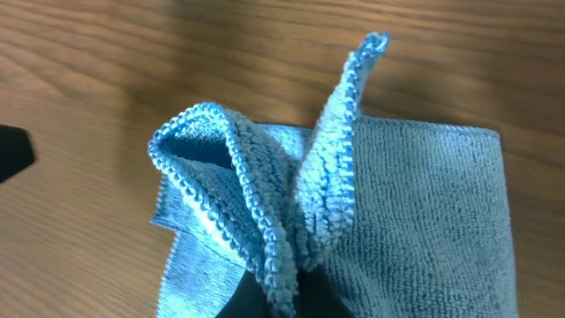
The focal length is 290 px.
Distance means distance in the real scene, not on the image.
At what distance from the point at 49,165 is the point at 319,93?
0.199 meters

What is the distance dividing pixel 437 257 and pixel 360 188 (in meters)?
0.046

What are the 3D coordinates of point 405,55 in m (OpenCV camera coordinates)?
(0.069, -0.056, 0.156)

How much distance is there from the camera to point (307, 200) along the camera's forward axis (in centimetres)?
9.0

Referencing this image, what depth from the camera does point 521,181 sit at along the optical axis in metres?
0.133

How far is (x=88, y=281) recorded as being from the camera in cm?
18.2

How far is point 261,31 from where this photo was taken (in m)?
0.181

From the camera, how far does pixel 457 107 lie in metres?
0.145

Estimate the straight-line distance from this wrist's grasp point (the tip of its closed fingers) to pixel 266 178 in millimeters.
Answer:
28

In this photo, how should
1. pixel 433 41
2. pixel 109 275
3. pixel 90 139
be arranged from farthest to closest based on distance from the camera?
pixel 90 139
pixel 109 275
pixel 433 41

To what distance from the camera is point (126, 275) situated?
0.176 meters

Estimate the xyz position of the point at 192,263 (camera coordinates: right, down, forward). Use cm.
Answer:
(-5.0, 6.1, 16.4)

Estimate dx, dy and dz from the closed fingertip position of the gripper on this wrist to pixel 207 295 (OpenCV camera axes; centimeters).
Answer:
(-4.0, 4.1, 6.3)

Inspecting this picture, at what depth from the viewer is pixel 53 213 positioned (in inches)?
7.82

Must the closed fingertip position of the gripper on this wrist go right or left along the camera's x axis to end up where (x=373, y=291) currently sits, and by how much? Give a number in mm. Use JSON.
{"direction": "right", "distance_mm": 43}

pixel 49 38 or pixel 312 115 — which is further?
pixel 49 38

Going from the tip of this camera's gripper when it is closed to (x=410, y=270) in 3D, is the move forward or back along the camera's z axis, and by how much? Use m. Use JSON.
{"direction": "forward", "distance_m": 0.035}

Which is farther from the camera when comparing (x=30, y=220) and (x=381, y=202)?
(x=30, y=220)

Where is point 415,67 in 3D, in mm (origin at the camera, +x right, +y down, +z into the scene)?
(73, -49, 154)

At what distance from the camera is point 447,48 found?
151 mm

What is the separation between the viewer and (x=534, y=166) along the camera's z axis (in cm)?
13.3

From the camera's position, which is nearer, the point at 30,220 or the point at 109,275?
the point at 109,275

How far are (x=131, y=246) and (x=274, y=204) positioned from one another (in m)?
0.134

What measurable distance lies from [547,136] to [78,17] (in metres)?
0.317

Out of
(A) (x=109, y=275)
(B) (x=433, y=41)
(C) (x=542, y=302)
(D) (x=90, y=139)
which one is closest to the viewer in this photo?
(C) (x=542, y=302)

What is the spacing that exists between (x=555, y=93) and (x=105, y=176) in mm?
259

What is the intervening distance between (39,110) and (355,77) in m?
0.245
